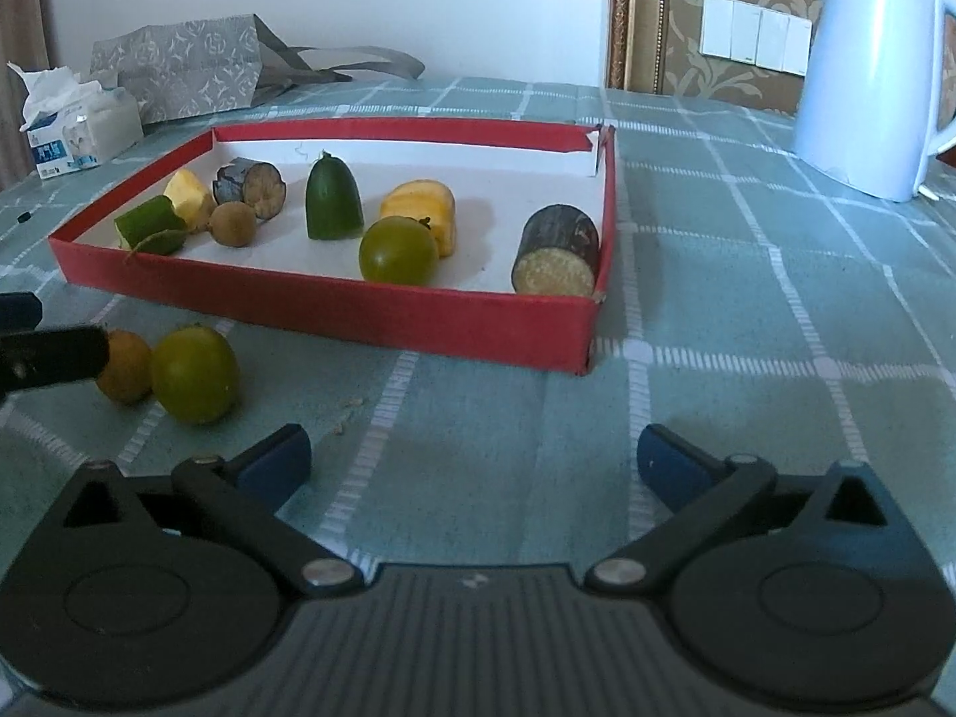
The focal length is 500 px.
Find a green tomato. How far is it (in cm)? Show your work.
Pixel: (397, 251)
Endpoints: (360, 246), (437, 253)
Apparent span = √((437 − 360)² + (253 − 246)²) = 77 px
Actual span ≈ 3.4 cm
Depth = focal length × actual span / apparent span = 500 × 3.4 / 77 = 22.1 cm
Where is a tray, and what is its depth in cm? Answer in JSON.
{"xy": [505, 169], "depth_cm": 32.7}
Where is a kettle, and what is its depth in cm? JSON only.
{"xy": [868, 109], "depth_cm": 31.9}
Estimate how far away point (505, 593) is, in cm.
5.3
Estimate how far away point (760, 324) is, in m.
0.205
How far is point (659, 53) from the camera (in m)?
0.585
